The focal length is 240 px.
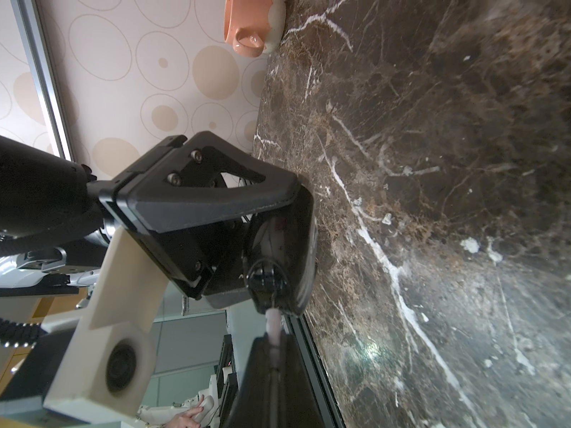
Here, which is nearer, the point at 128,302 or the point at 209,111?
the point at 128,302

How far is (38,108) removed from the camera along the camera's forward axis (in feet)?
1.557

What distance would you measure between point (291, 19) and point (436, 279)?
16.17 inches

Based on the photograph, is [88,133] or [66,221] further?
[88,133]

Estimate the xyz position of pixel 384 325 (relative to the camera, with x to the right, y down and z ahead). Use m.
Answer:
(0.082, 0.087, 0.205)

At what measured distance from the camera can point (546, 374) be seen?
0.384 feet

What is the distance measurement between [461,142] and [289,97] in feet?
0.969

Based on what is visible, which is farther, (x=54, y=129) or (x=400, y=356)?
(x=54, y=129)

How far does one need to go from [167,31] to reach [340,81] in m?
0.428

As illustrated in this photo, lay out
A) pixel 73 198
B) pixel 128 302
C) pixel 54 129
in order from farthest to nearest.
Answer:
pixel 54 129
pixel 73 198
pixel 128 302

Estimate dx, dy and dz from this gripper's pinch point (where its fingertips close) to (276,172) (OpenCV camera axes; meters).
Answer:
(-0.001, -0.070, 0.028)

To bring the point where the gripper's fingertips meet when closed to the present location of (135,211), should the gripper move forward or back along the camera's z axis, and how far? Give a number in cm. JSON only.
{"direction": "forward", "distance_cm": 2.2}

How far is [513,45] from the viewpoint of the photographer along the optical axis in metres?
0.129

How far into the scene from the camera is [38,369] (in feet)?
0.316

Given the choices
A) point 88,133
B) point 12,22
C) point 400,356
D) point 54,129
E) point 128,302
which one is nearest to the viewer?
point 128,302

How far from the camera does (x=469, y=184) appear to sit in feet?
0.484

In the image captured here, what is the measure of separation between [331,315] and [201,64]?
21.54 inches

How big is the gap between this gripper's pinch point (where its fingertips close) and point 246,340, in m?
0.577

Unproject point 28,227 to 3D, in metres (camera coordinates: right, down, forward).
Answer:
(-0.163, 0.008, 0.144)

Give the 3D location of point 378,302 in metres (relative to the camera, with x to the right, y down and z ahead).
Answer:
(0.080, 0.072, 0.213)

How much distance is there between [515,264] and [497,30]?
118mm

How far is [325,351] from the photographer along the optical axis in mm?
286

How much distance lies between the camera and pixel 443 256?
16.1cm

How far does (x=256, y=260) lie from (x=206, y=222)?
35 mm

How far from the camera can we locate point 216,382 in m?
0.925

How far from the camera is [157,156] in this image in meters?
0.141

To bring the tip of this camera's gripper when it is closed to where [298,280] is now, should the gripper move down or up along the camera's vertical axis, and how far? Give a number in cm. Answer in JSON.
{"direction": "up", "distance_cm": 2.3}
